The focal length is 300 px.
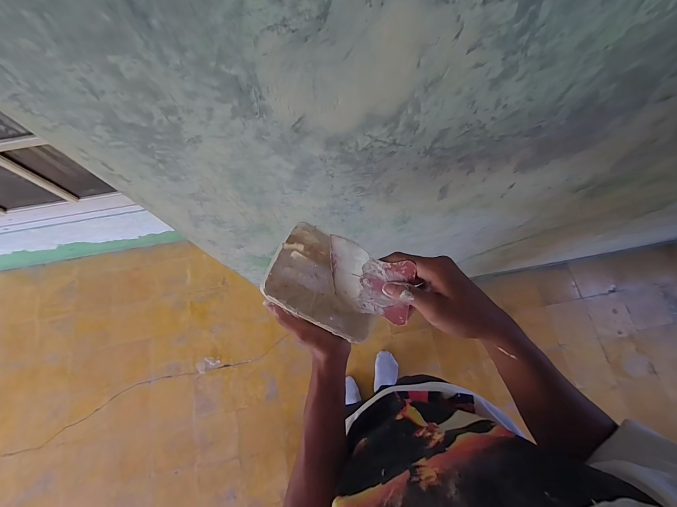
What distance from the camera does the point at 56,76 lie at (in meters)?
0.226

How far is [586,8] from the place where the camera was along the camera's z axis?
250 mm

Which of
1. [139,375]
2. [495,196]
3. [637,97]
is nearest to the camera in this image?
[637,97]

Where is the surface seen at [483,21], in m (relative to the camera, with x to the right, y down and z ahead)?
(0.119, -0.191, 0.246)

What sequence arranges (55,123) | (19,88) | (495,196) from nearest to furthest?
(19,88)
(55,123)
(495,196)

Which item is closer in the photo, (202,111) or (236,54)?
(236,54)

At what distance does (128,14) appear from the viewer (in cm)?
19.7

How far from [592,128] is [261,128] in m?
0.457

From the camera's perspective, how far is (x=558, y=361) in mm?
1528

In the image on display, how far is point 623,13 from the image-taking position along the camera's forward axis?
0.259m

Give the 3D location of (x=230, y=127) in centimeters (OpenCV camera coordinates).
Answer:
(-11.0, -12.9, 30.5)

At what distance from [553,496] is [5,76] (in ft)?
1.669

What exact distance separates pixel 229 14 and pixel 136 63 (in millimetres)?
84

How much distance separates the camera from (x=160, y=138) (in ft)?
0.990

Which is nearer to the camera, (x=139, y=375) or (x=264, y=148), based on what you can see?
(x=264, y=148)

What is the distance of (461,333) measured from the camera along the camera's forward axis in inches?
12.56

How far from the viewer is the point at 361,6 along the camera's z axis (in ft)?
0.712

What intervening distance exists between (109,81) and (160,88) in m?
0.035

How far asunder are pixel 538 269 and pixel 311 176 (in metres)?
1.597

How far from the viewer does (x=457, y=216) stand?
678mm

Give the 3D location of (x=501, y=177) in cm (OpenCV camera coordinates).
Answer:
(28.5, -13.3, 52.1)

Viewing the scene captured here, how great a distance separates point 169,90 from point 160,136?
62 millimetres
